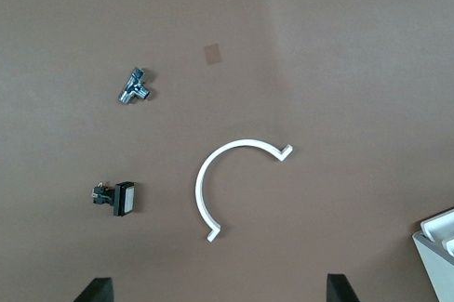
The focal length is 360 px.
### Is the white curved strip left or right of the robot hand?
Right.

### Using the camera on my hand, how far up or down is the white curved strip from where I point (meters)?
Up 0.033 metres.

